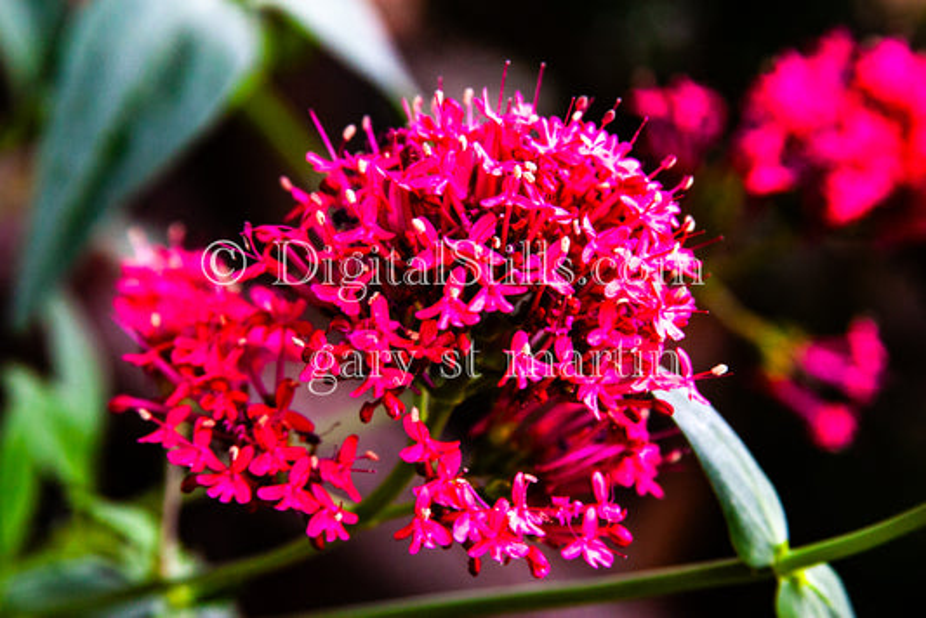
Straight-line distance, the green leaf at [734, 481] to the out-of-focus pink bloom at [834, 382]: 7cm.
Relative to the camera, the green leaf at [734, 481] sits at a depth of 13cm.
